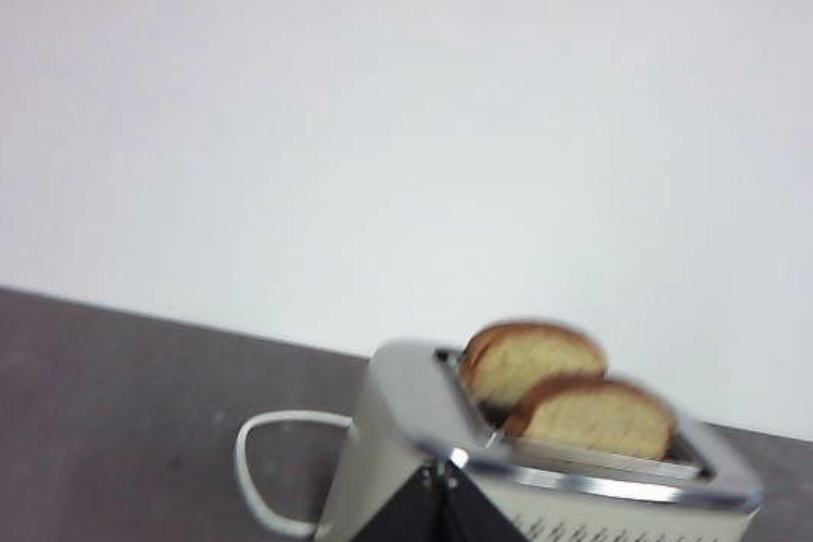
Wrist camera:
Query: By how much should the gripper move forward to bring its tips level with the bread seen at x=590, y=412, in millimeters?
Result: 244 mm
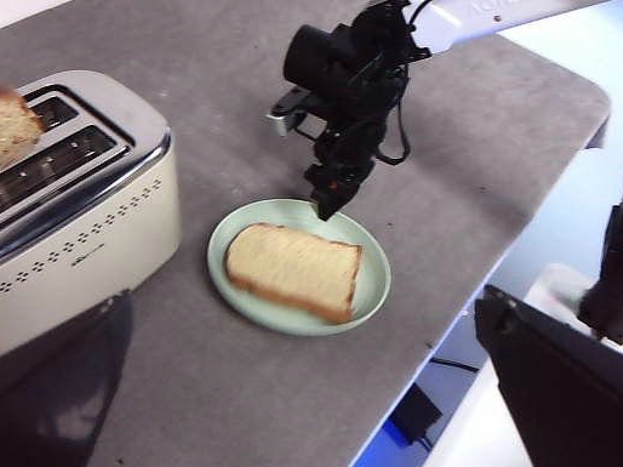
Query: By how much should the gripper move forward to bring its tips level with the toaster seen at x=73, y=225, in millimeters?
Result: 287 mm
